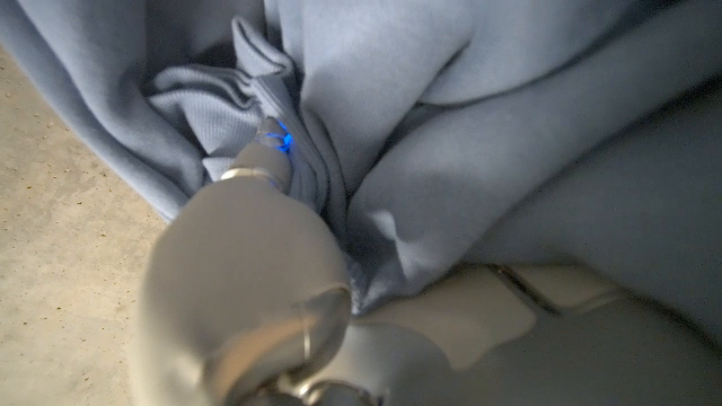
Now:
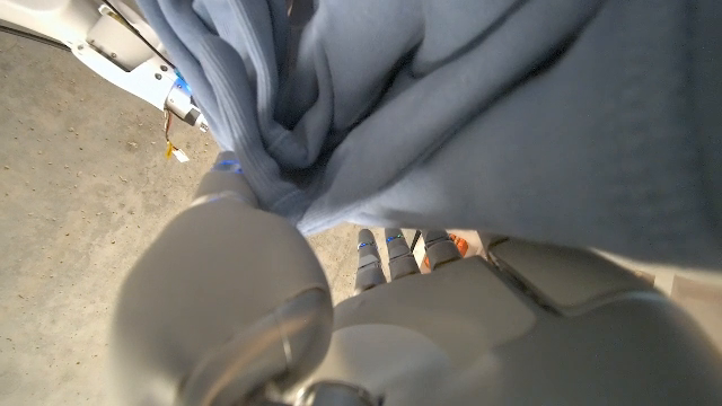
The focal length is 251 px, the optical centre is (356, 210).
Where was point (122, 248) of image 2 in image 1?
[89, 211]
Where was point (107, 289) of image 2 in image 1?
[67, 250]
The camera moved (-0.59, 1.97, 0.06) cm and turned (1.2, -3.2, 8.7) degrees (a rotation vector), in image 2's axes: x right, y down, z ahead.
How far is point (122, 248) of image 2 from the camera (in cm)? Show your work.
In image 1: (89, 211)
Lens distortion: small
Without the rotation = (89, 211) rotated by (-1.2, 3.2, -8.7) degrees = (120, 253)
Disparity in y = 253 - 248 = 5 px, too small to triangulate
Estimated depth ≈ 63.8 cm
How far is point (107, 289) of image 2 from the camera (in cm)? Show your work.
In image 1: (67, 250)
Lens distortion: small
Without the rotation = (67, 250) rotated by (-1.2, 3.2, -8.7) degrees = (105, 293)
Disparity in y = 293 - 289 = 4 px, too small to triangulate
Estimated depth ≈ 63.2 cm
